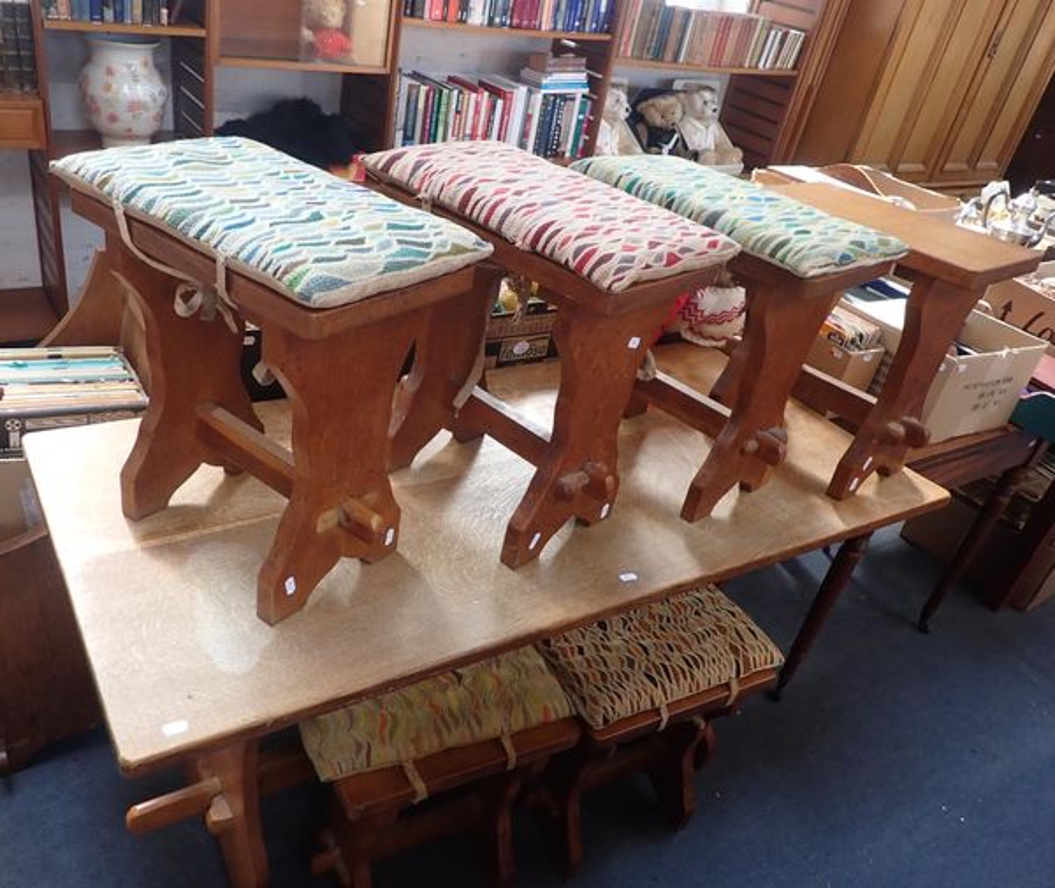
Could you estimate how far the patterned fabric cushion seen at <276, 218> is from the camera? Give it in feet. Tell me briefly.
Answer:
4.8 feet from the camera.
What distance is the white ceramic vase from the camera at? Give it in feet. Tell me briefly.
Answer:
The depth is 8.1 feet.
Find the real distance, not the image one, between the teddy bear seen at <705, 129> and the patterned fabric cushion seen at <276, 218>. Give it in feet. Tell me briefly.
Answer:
Around 6.6 feet.
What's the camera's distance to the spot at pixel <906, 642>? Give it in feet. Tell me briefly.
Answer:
Around 7.9 feet.
